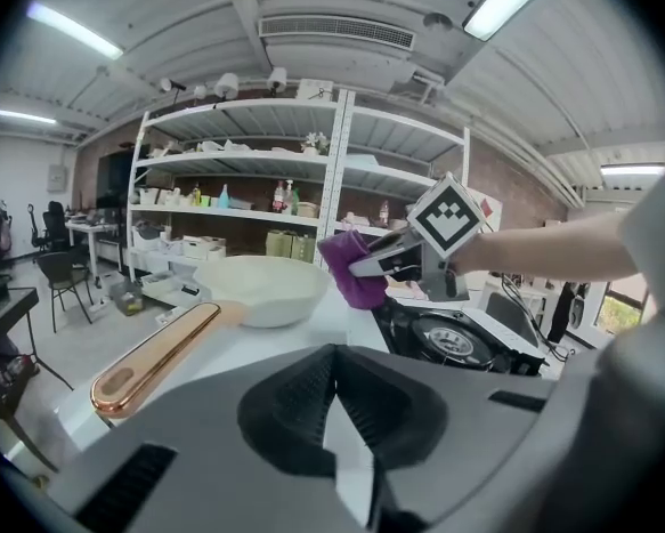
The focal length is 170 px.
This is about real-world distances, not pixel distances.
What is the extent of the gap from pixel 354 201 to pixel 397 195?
1.525 ft

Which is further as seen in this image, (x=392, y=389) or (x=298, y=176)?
(x=298, y=176)

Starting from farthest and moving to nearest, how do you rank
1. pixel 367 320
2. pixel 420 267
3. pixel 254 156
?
1. pixel 254 156
2. pixel 367 320
3. pixel 420 267

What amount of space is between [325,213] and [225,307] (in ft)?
3.32

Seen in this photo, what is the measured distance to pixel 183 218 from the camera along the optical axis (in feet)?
5.41

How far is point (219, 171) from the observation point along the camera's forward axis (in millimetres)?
1454

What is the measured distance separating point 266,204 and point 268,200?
0.123ft

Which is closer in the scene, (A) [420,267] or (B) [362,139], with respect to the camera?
(A) [420,267]

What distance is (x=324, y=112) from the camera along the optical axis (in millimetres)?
1021

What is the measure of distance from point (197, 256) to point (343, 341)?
140.8cm

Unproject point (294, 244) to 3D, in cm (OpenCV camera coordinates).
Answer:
(-26.1, -15.0, 117.1)

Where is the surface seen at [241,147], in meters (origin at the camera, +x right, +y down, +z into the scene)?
(-0.649, -0.847, 0.994)

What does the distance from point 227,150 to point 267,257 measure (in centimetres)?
114.4

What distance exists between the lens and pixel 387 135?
1225 millimetres

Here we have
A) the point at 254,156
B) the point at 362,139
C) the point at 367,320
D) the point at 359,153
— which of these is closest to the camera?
the point at 367,320

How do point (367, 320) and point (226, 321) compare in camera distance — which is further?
point (367, 320)

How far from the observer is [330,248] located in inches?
10.39

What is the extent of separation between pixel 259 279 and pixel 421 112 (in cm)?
241.6

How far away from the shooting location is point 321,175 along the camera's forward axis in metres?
1.39

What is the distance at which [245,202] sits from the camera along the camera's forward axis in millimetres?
1146

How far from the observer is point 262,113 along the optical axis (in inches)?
41.15

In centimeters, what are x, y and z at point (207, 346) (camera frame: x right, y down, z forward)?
(-20.5, 13.3, 23.1)

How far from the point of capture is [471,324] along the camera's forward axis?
25.3 cm
